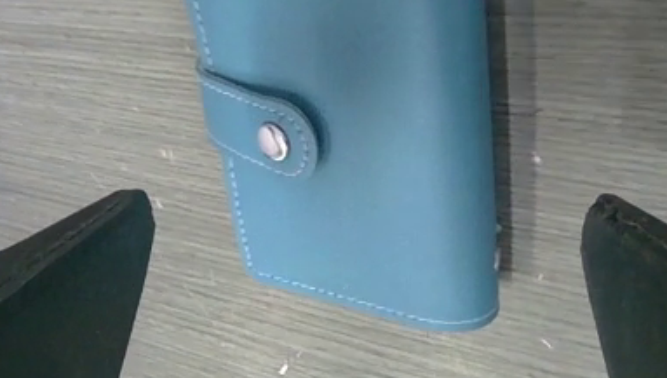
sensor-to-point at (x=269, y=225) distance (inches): 8.0
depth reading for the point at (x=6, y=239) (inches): 12.8
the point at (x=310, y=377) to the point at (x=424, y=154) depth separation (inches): 3.9
